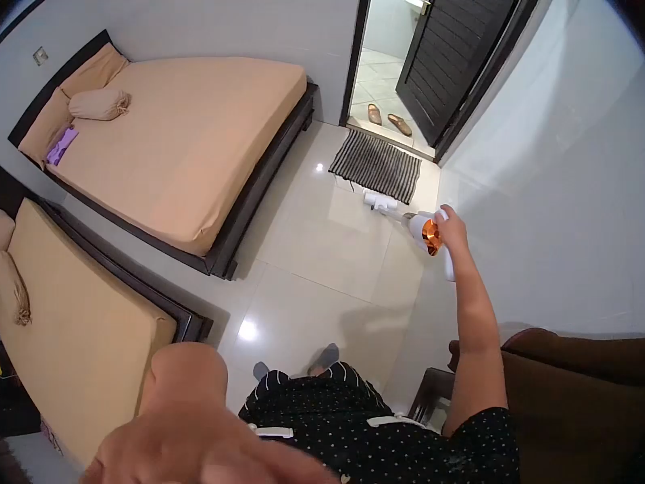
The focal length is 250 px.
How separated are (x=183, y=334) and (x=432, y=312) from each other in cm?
122.4

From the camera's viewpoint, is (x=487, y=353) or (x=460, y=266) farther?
(x=460, y=266)

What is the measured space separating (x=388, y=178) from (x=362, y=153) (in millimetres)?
238

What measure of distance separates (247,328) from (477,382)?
113.9 centimetres

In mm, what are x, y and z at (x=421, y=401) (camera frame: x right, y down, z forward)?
(359, 563, 694)

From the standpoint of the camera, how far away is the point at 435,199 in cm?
151.7

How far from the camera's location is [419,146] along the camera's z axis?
1626 millimetres

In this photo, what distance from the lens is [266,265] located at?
4.195 feet

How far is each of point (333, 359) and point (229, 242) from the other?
763mm

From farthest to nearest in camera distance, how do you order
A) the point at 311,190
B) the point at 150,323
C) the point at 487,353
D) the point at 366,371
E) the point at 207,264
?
1. the point at 311,190
2. the point at 366,371
3. the point at 207,264
4. the point at 150,323
5. the point at 487,353

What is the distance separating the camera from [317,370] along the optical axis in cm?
111.3

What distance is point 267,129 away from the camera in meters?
1.048

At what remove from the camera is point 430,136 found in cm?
161.7

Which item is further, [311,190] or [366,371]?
[311,190]

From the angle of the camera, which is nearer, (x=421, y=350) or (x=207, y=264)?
(x=207, y=264)

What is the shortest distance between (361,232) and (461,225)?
92.4 cm

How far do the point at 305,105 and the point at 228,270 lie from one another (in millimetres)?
1028

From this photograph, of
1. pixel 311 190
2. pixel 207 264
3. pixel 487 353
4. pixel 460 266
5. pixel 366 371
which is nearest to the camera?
pixel 487 353

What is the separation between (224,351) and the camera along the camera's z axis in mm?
1137

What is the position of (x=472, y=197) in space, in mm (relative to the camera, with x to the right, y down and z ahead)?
(1027, -307, 1457)

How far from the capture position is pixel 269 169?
1237mm

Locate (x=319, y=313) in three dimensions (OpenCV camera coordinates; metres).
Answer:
(-0.015, 0.365, 1.237)

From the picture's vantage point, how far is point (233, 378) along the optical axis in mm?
1088
